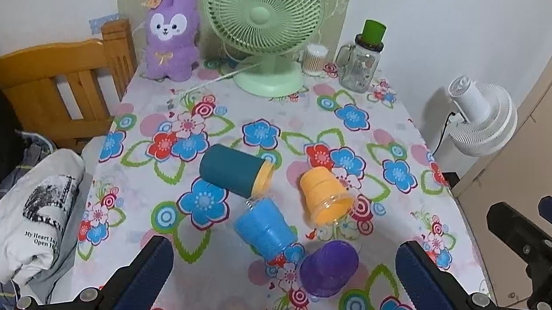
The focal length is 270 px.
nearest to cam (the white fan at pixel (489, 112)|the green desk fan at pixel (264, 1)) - The green desk fan
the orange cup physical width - 0.063 meters
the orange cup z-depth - 0.365 meters
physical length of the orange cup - 0.091 meters
